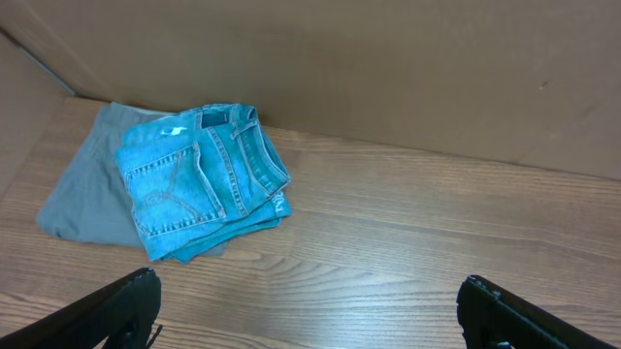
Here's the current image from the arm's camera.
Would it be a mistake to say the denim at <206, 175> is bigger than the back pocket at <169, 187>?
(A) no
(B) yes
(A) no
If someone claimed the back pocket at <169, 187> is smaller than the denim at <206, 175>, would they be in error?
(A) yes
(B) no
(B) no
